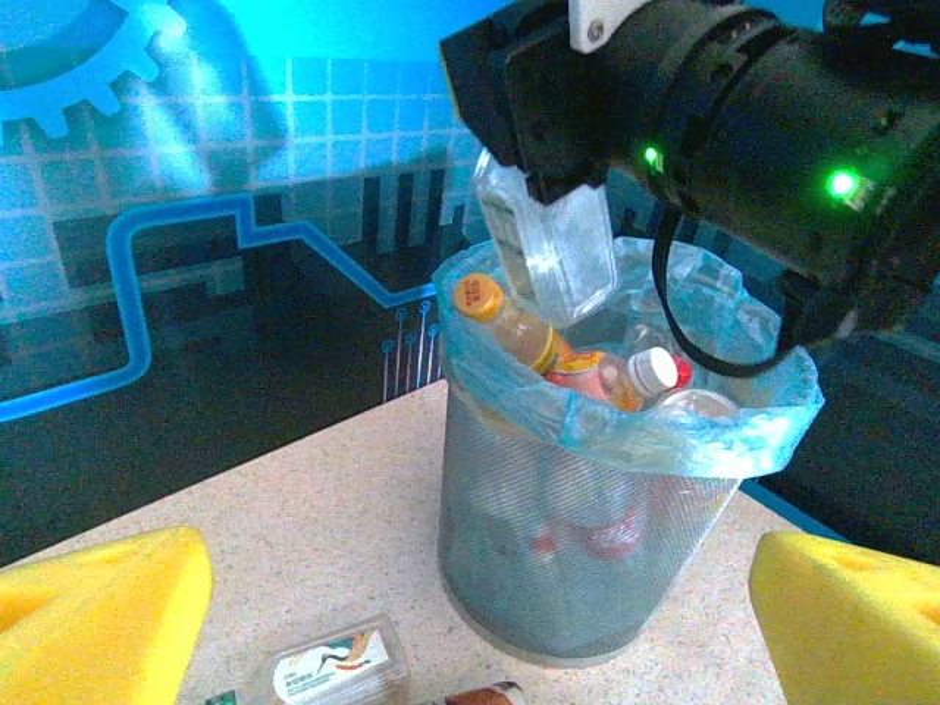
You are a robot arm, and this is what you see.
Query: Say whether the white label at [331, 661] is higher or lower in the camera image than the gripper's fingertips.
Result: The white label at [331, 661] is lower in the camera image.
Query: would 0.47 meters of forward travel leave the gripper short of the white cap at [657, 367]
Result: no
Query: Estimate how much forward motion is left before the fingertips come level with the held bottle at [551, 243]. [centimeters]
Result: Approximately 17.2 centimeters.
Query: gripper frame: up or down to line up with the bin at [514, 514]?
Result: To aim directly at the bin at [514, 514], the end effector must shift, in its own frame, down.
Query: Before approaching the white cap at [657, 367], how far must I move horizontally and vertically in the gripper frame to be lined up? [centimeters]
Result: The in-plane displacement from the gripper axis to the white cap at [657, 367] amounts to 11.7 centimeters right and 10.7 centimeters down.
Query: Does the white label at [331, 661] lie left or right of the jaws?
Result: Left, as far as I can tell.
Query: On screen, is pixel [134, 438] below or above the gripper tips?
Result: In the picture, pixel [134, 438] is above the gripper tips.
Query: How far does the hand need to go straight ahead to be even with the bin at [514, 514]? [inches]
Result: 9.4 inches in the pointing direction.
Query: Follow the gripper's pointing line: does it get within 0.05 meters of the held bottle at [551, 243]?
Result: yes
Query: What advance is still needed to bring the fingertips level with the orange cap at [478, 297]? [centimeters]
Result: 27.9 centimeters forward.
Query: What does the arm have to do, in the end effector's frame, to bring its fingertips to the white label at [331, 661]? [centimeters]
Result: You'd move 10.2 centimeters left, 30.1 centimeters down and 18.6 centimeters forward.
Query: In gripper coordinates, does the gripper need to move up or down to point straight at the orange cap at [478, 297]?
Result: In gripper coordinates, pointing straight at the orange cap at [478, 297] requires the gripper to move down.
